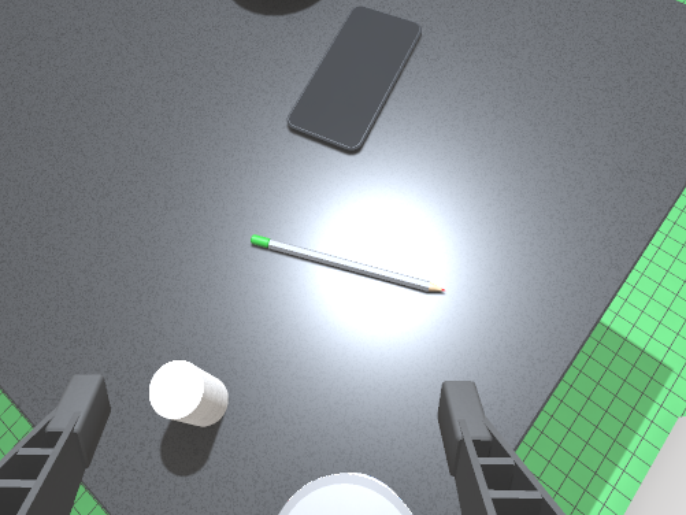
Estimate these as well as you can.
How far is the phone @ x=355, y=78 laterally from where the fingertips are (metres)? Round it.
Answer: 0.04 metres to the right.
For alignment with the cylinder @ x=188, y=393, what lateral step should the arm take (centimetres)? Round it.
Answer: Around 6 centimetres to the left.
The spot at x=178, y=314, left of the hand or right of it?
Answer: Left, that's it.
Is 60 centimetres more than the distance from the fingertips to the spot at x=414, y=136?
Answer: Yes
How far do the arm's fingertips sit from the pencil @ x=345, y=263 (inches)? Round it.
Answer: Looks like 11 inches.
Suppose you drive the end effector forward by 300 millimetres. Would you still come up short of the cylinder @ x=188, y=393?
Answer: No
